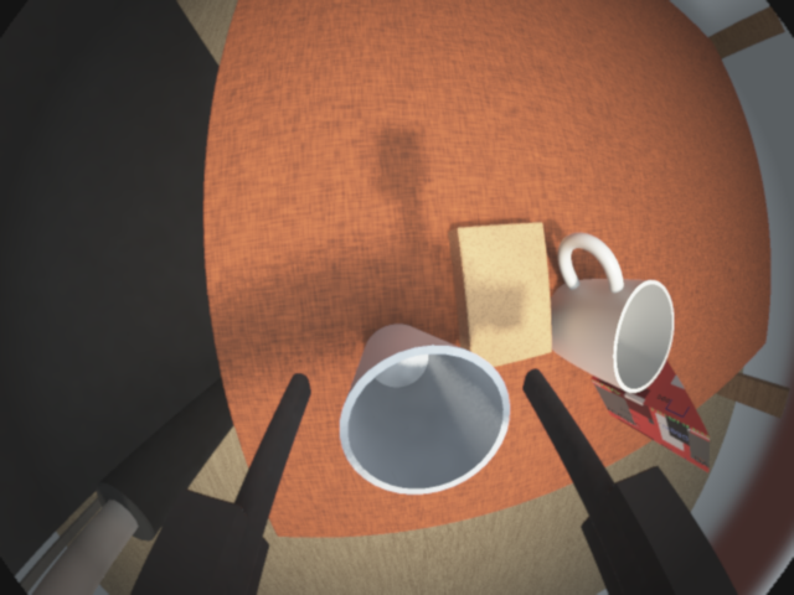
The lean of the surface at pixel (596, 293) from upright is 2°.
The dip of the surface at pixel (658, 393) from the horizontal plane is 90°.
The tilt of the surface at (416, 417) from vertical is 6°.
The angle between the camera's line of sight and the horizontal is 81°.
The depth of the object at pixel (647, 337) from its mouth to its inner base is 0.07 meters.
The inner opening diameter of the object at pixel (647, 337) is 0.07 meters.
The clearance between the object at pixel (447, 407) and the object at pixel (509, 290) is 0.02 meters.
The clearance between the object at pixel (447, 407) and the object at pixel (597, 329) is 0.08 meters.
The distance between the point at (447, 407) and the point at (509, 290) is 0.08 meters.
